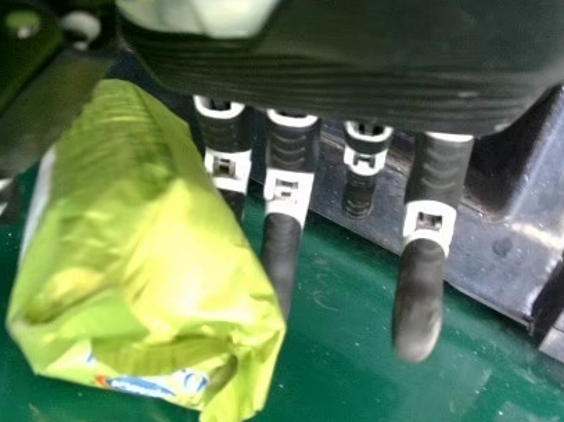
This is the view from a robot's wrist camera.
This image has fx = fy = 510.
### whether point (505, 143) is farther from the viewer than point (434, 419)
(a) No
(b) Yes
b

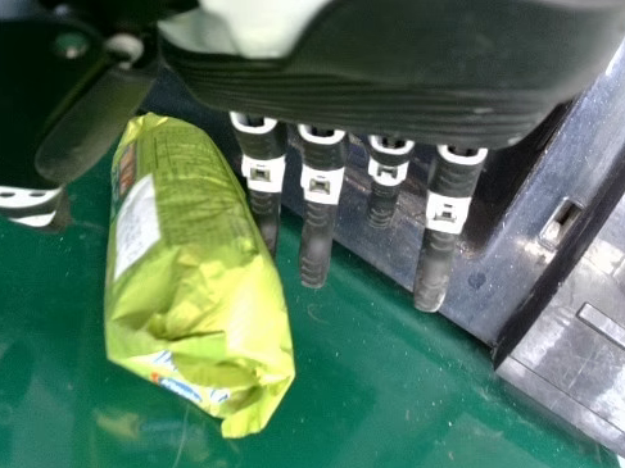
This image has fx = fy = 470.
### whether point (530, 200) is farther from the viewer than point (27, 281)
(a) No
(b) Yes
b

